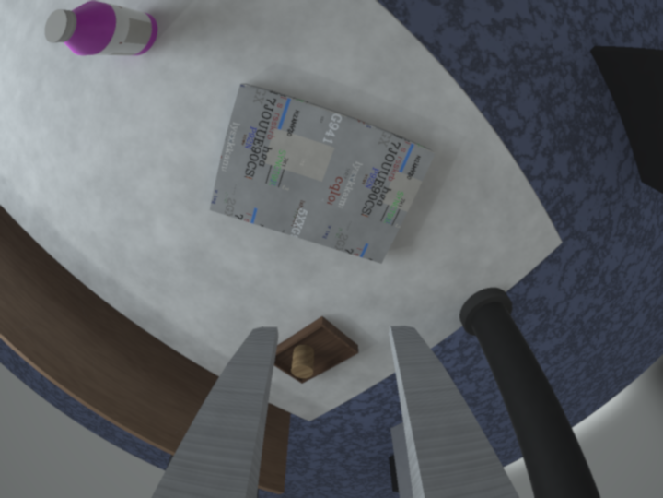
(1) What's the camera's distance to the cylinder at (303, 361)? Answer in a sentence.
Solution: It's about 468 mm away.
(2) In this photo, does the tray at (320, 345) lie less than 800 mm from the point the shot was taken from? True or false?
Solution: True
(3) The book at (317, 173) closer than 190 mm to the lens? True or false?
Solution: False
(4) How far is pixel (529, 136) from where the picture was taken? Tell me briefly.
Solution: Roughly 1177 mm.
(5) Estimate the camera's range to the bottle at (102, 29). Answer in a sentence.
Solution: I'd estimate 184 mm.
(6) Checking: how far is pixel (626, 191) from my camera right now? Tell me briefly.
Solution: Around 1279 mm.
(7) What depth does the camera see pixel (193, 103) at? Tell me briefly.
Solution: Roughly 319 mm.
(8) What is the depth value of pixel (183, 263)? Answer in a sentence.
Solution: That's 426 mm.
